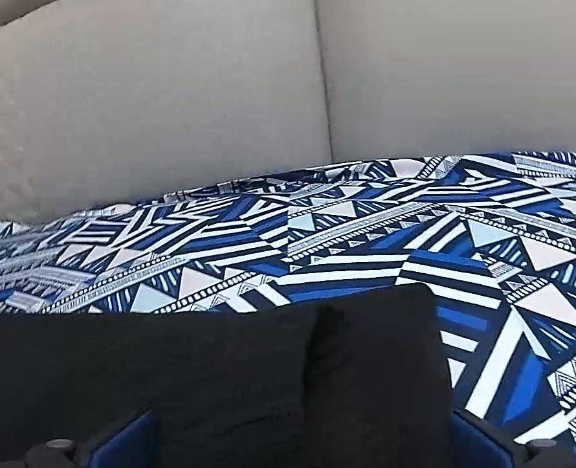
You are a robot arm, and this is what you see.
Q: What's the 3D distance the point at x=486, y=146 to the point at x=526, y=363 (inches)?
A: approximately 9.8 inches
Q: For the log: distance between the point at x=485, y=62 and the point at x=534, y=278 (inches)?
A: approximately 8.6 inches
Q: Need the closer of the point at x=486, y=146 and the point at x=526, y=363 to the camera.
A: the point at x=526, y=363
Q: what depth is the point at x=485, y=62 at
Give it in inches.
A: approximately 13.5 inches
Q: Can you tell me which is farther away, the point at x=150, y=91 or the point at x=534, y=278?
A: the point at x=150, y=91
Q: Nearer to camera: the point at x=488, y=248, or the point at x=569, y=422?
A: the point at x=569, y=422
